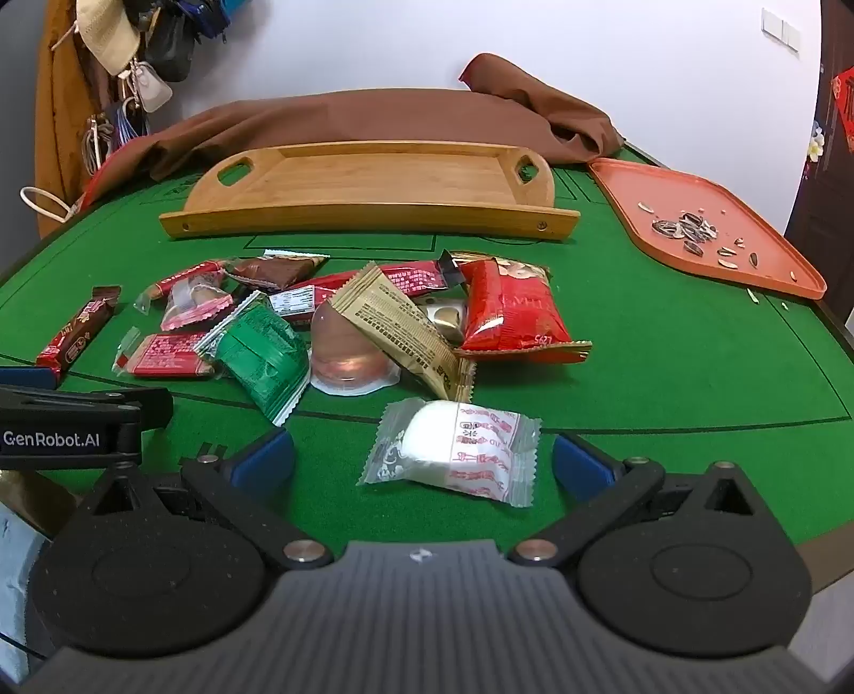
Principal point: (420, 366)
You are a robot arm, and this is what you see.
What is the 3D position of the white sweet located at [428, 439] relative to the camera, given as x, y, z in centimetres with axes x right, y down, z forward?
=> (0.2, 3.6, 14.0)
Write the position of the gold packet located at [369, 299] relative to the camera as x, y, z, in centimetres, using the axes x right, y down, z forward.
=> (-2.4, -1.8, 17.7)
